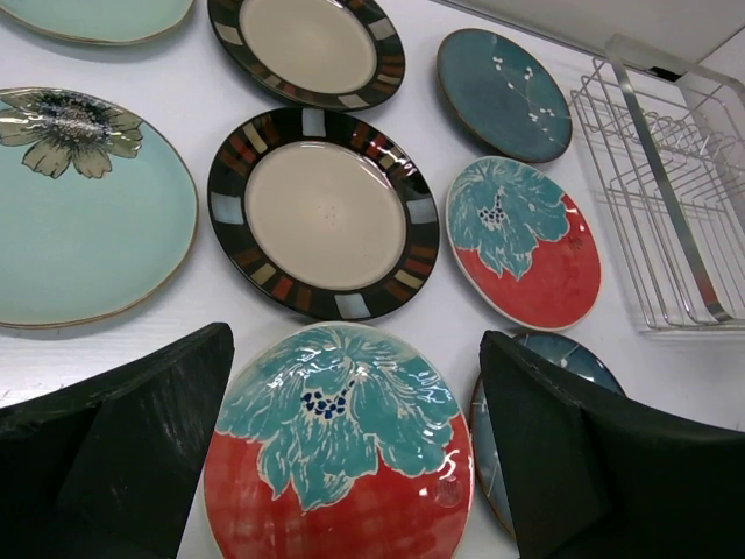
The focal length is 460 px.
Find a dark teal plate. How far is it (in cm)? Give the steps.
Pixel: (497, 87)
Edge pixels: (440, 47), (568, 144)
Size in pixels = √((568 - 440)² + (144 - 47)²) = 161 px
Actual size ≈ 21.1 cm
Depth = focal length × actual size / size in pixels = 460 × 21.1 / 161 = 60.3 cm
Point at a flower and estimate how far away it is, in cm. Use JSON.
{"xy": [78, 128], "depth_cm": 36.3}
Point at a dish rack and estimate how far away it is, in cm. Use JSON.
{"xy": [694, 131], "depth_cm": 84.2}
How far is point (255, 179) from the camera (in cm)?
41.1
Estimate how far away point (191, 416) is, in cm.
11.7
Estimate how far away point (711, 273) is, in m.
0.679
